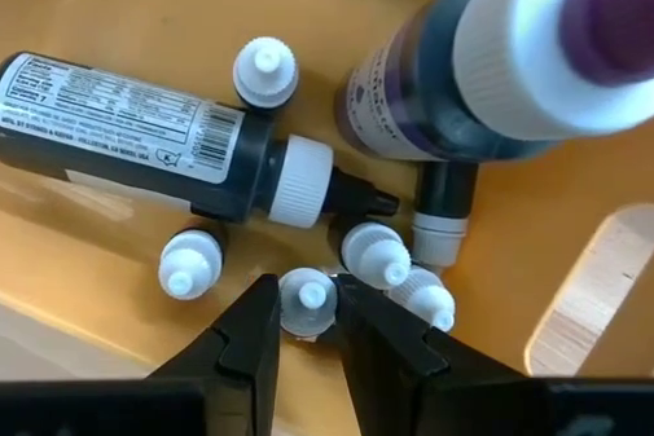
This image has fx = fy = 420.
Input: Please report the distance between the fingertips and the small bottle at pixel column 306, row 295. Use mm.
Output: 8 millimeters
